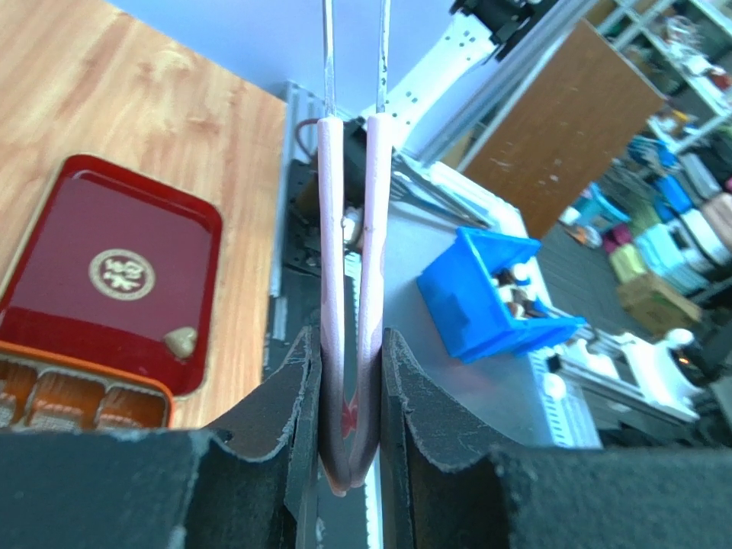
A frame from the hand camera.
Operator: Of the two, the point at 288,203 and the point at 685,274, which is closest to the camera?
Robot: The point at 288,203.
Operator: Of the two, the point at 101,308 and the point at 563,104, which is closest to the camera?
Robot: The point at 101,308.
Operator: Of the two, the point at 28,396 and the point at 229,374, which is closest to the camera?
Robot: The point at 28,396.
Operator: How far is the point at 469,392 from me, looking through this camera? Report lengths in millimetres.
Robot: 661 mm.
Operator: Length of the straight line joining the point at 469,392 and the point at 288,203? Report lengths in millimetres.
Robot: 347 mm.
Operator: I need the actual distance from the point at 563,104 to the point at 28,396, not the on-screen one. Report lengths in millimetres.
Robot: 2447 mm.
